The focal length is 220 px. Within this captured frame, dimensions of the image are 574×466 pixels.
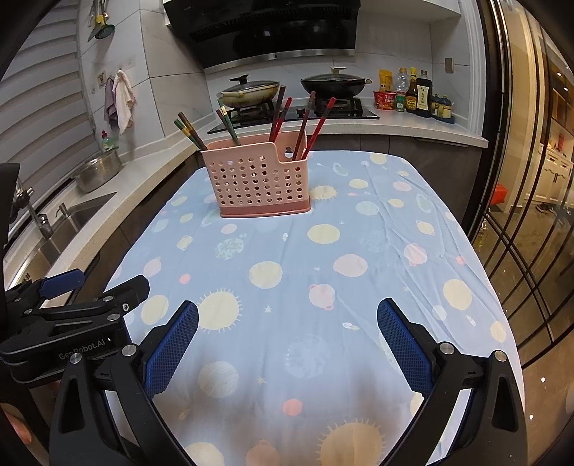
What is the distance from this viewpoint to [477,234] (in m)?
0.905

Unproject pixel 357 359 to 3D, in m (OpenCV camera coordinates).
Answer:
(0.075, 0.129, 0.208)

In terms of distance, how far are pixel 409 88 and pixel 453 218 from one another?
99.5 centimetres

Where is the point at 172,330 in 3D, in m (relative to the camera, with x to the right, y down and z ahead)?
(-0.048, 0.037, 0.077)

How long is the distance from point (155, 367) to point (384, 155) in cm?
67.9

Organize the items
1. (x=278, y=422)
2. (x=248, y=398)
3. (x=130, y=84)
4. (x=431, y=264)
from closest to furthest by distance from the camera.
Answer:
1. (x=278, y=422)
2. (x=248, y=398)
3. (x=431, y=264)
4. (x=130, y=84)

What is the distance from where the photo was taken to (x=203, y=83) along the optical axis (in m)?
1.048

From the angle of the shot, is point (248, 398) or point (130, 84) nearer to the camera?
point (248, 398)

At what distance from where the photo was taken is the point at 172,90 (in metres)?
0.770

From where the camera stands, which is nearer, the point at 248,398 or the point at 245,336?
the point at 248,398

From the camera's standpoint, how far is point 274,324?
0.839 feet

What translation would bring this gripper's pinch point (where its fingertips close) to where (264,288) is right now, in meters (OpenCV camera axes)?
(-0.033, 0.028, 0.168)

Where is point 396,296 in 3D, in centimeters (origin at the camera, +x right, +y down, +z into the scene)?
(14.2, 7.2, 26.0)

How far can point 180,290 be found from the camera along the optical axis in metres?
0.308

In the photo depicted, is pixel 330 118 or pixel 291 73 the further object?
pixel 291 73

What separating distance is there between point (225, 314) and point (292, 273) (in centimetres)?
10.9

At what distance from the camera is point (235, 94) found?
818mm

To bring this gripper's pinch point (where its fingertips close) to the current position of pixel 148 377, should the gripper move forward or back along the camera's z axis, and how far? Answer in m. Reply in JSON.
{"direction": "back", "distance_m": 0.075}

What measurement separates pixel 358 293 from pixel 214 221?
309mm

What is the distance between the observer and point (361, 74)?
3.256 feet

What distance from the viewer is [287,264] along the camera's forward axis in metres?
0.327

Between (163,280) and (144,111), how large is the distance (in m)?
0.852

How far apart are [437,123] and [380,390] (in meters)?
1.125

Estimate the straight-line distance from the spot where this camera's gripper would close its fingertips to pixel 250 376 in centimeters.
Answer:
14.2

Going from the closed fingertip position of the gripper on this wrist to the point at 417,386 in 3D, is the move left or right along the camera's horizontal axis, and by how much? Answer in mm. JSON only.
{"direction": "right", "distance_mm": 46}

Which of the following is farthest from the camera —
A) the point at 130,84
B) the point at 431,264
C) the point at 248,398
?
the point at 130,84

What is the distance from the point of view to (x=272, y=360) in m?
0.221
